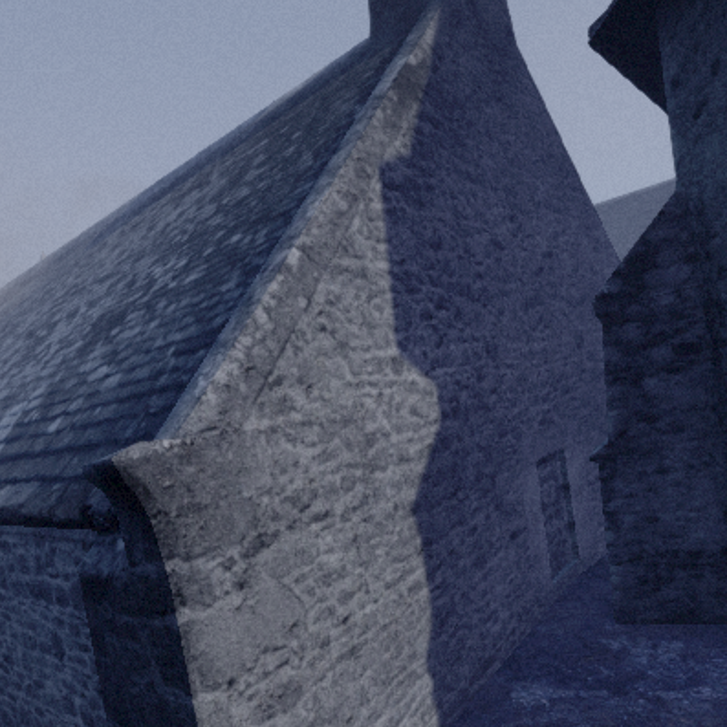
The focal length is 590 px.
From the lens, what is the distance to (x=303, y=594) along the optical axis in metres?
4.09

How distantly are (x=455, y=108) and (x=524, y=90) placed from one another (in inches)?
108

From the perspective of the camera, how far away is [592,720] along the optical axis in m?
5.31

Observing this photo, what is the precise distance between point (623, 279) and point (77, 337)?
7.18m

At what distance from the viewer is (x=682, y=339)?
711 cm

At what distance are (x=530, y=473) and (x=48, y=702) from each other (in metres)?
6.48

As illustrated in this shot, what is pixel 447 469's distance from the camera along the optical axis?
6219 mm

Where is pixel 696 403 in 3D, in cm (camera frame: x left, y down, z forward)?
(-385, 51, 704)

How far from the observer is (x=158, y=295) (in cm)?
718

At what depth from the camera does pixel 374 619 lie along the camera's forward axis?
15.5ft

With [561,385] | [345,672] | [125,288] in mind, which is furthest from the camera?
[561,385]

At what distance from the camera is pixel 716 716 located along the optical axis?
16.9 feet

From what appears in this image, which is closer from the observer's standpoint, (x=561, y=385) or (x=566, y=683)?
(x=566, y=683)

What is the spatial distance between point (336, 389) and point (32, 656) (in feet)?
14.3

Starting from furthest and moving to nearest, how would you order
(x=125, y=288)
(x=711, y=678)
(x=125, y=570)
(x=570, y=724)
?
(x=125, y=288), (x=711, y=678), (x=570, y=724), (x=125, y=570)

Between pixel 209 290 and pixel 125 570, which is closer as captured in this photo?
pixel 125 570

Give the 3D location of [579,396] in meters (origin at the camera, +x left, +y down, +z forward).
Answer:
(-3.59, 0.61, 10.05)

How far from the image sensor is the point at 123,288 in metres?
8.56

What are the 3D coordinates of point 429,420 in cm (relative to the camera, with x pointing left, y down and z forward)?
(-66, 61, 605)

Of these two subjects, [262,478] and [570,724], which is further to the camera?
[570,724]

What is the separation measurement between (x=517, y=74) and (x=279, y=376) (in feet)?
25.1

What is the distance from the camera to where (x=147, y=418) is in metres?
4.79

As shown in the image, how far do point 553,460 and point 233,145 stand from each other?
807cm
